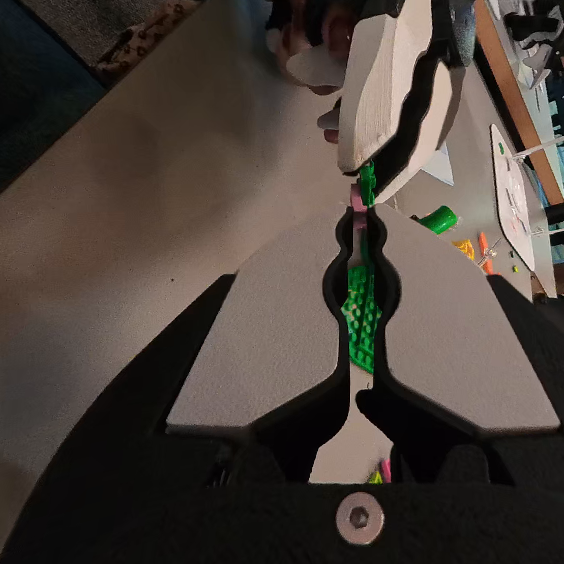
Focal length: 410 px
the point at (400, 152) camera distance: 152mm
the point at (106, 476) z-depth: 68mm
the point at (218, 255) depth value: 193mm
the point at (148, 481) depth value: 66mm
